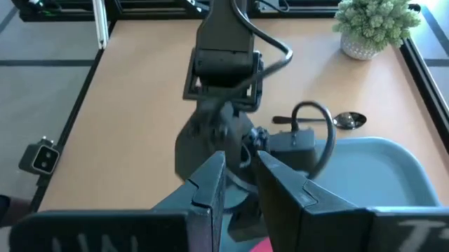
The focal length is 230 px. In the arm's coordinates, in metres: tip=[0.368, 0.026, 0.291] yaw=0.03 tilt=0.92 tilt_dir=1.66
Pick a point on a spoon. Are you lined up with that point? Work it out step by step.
Spoon: pixel (348, 120)
Spot straight below the gripper: (244, 217)
Offset right in the image: about 0.219 m
Offset up in the image: about 0.216 m
Image right, in the arm's axes = (cos(yaw), sin(yaw)) = (cos(0.03), sin(0.03)) = (1.000, 0.030)
Image up, in the arm's axes = (-sin(yaw), cos(yaw)) = (-0.030, 1.000)
Move = offset right * image right + offset up * image up = 0.219 * (1.000, 0.030) + 0.216 * (-0.030, 1.000) = (0.213, 0.223) m
New position = tip + move = (0.368, 0.026) + (0.213, 0.223) = (0.581, 0.249) m
Distance to move = sqrt(0.213^2 + 0.223^2) = 0.308 m
Lined up (within 0.02 m)? 0.308 >= 0.02, so no
